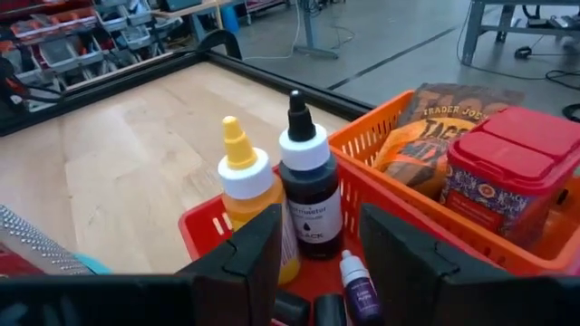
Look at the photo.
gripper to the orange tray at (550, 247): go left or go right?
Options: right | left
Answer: right
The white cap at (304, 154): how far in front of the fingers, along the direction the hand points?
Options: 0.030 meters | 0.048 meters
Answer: 0.048 meters
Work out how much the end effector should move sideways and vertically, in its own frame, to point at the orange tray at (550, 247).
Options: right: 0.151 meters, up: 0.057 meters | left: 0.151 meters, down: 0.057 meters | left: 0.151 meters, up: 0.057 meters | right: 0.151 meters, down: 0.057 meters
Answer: right: 0.151 meters, down: 0.057 meters
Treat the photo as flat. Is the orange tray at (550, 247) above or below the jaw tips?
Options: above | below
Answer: below
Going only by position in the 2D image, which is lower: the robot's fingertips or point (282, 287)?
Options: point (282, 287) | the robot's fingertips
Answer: point (282, 287)
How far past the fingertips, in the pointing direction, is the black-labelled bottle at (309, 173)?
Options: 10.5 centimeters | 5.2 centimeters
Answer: 5.2 centimeters
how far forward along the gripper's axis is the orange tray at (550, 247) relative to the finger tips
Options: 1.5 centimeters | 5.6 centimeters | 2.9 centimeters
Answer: 5.6 centimeters
